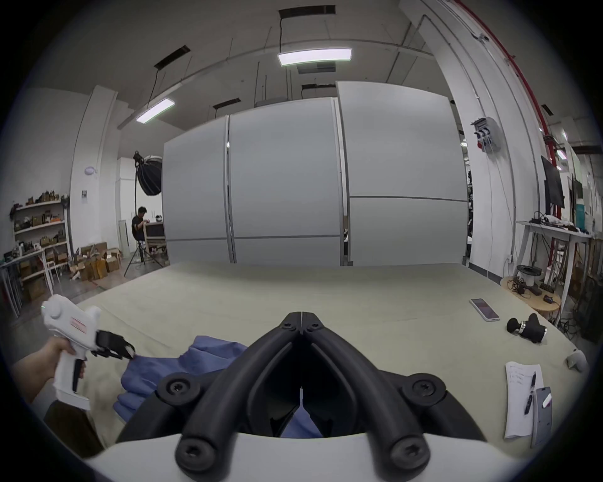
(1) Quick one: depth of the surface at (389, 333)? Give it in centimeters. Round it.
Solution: About 41 cm.
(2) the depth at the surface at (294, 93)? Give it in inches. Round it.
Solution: About 213 in.
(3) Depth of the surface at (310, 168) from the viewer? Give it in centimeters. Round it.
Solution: About 136 cm.
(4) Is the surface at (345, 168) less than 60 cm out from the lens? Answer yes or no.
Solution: No.
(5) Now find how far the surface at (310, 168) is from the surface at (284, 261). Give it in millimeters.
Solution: About 813 mm.
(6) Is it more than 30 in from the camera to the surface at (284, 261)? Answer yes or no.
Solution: Yes.
